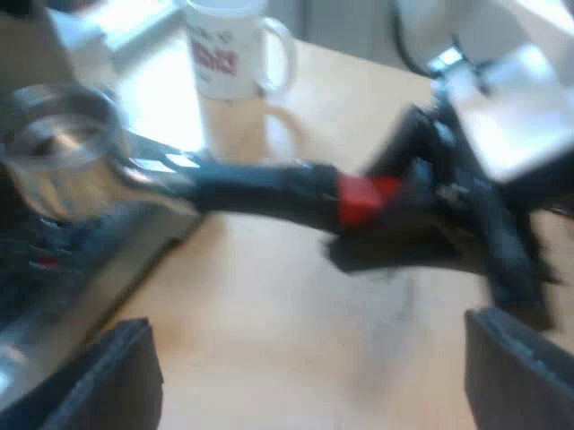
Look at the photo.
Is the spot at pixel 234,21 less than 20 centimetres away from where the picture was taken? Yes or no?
No

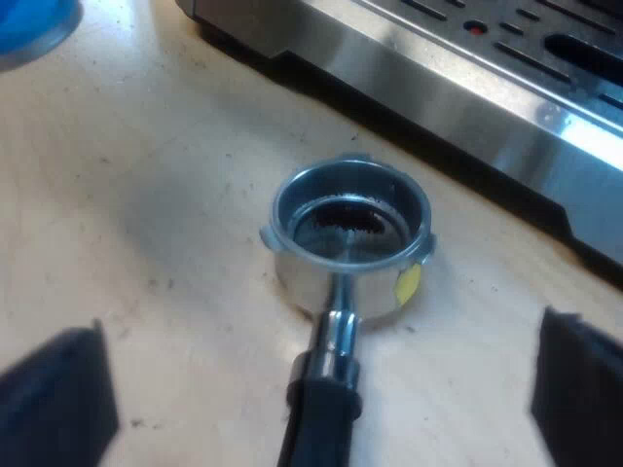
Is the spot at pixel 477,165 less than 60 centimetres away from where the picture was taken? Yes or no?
Yes

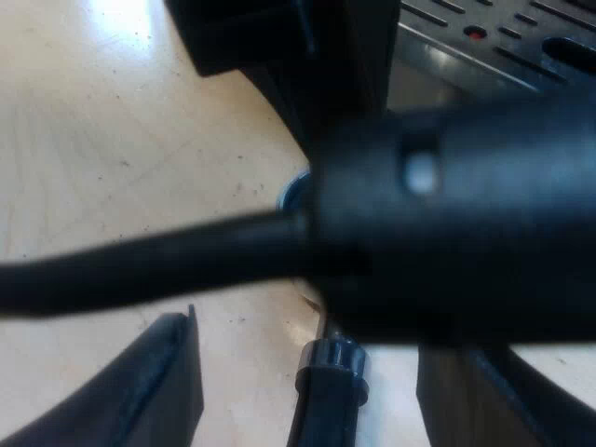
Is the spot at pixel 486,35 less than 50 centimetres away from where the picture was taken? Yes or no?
Yes

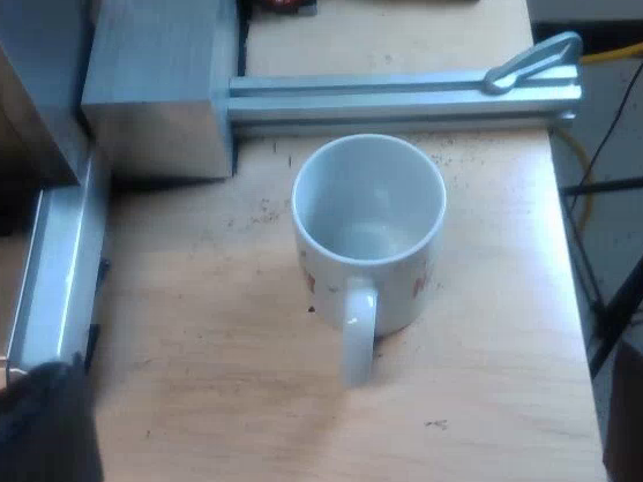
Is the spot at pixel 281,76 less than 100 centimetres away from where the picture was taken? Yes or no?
Yes

